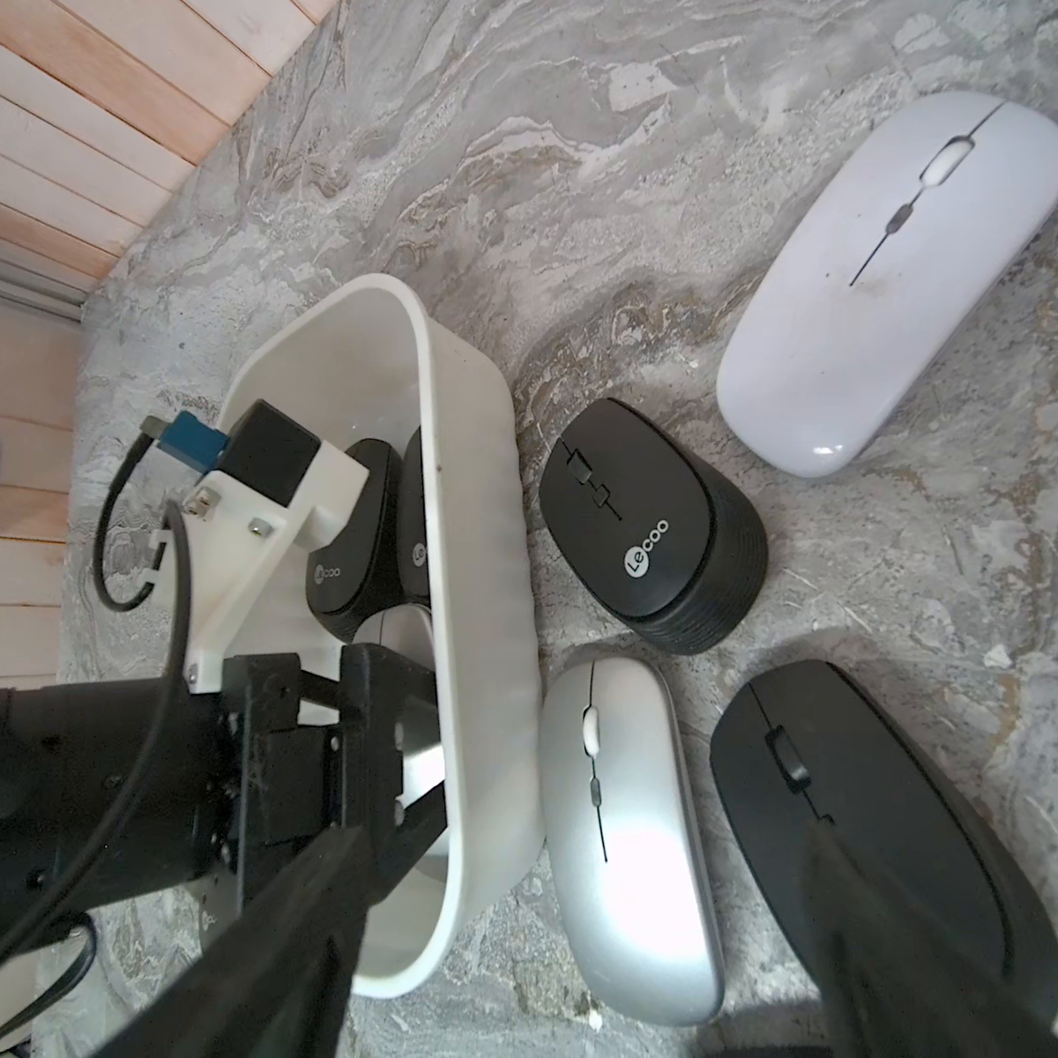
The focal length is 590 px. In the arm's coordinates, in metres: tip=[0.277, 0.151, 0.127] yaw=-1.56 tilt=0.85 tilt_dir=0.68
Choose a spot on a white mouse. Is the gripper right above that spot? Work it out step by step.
White mouse: at (942, 196)
Going straight down, the gripper lands at: (780, 758)
Offset right in the picture ≈ 0.053 m
Offset up in the picture ≈ 0.145 m
Picture right, in the arm's axes = (cos(yaw), sin(yaw)) = (cos(-1.56), sin(-1.56)) = (0.011, -1.000)
Picture up, in the arm's axes = (-sin(yaw), cos(yaw)) = (1.000, 0.011)
Move = offset right × picture right + offset up × picture up = 0.053 × (0.011, -1.000) + 0.145 × (1.000, 0.011) = (0.146, -0.051) m
Target = tip + move = (0.277, 0.151) + (0.146, -0.051) = (0.423, 0.100) m
Length of the move = √(0.146² + (-0.051)²) = 0.155 m
Lined up (within 0.02 m)? 0.155 ≥ 0.02, so no
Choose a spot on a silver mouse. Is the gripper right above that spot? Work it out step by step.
Silver mouse: at (625, 850)
Going straight down, the gripper lands at: (780, 758)
Offset right in the picture ≈ -0.052 m
Offset up in the picture ≈ -0.032 m
Picture right, in the arm's axes = (cos(yaw), sin(yaw)) = (cos(-1.56), sin(-1.56)) = (0.011, -1.000)
Picture up, in the arm's axes = (-sin(yaw), cos(yaw)) = (1.000, 0.011)
Move = offset right × picture right + offset up × picture up = -0.052 × (0.011, -1.000) + (-0.032) × (1.000, 0.011) = (-0.033, 0.052) m
Target = tip + move = (0.277, 0.151) + (-0.033, 0.052) = (0.244, 0.203) m
Length of the move = √((-0.033)² + 0.052²) = 0.062 m
Lined up (within 0.02 m)? 0.062 ≥ 0.02, so no
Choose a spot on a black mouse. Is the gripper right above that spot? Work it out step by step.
Black mouse: at (654, 526)
Going straight down, the gripper lands at: (780, 758)
Offset right in the picture ≈ -0.035 m
Offset up in the picture ≈ 0.065 m
Picture right, in the arm's axes = (cos(yaw), sin(yaw)) = (cos(-1.56), sin(-1.56)) = (0.011, -1.000)
Picture up, in the arm's axes = (-sin(yaw), cos(yaw)) = (1.000, 0.011)
Move = offset right × picture right + offset up × picture up = -0.035 × (0.011, -1.000) + 0.065 × (1.000, 0.011) = (0.065, 0.036) m
Target = tip + move = (0.277, 0.151) + (0.065, 0.036) = (0.342, 0.187) m
Length of the move = √(0.065² + 0.036²) = 0.074 m
Lined up (within 0.02 m)? 0.074 ≥ 0.02, so no
